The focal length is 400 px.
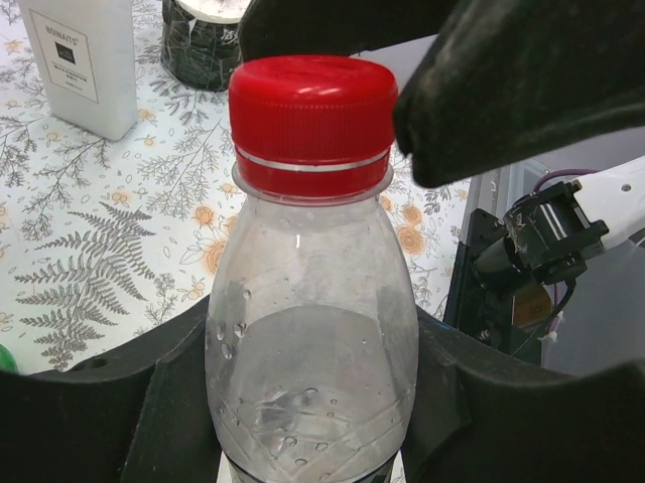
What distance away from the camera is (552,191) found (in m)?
0.38

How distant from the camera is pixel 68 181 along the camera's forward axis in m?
0.37

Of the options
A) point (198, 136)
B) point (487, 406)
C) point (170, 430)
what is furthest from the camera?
point (198, 136)

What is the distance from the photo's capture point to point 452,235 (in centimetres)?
50.7

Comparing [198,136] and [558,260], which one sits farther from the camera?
[198,136]

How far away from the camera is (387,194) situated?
506 mm

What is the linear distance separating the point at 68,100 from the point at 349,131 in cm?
41.2

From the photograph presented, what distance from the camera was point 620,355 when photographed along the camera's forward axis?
506mm

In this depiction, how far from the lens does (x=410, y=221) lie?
19.51 inches

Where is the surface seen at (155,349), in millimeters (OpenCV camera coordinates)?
(-34, 22, 85)

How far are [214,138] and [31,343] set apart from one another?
0.27m

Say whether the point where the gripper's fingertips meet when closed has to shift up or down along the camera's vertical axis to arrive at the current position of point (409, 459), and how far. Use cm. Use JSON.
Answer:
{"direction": "down", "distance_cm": 3.9}

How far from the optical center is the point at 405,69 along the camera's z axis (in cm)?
61.0

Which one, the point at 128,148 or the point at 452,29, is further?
the point at 128,148

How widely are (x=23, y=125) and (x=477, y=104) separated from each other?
469mm

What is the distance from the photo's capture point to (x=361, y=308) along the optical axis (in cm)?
8.0

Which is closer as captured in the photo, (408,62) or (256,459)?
(256,459)

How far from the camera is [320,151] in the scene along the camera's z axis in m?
0.07

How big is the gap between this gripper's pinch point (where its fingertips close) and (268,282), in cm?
7.1

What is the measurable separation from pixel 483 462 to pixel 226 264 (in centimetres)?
6.2

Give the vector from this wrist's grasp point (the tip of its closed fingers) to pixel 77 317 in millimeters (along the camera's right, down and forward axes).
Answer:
(-192, 41, 169)

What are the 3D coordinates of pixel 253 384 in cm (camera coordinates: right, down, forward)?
(-1.3, 3.0, 8.4)

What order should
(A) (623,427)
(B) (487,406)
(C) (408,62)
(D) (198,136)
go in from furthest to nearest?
(C) (408,62)
(D) (198,136)
(B) (487,406)
(A) (623,427)

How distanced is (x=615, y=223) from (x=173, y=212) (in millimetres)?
409

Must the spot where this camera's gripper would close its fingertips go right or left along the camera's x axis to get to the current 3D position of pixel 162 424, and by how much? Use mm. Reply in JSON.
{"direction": "left", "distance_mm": 27}

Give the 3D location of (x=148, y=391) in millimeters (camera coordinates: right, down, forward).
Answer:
(-29, 25, 68)

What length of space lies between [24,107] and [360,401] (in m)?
0.47
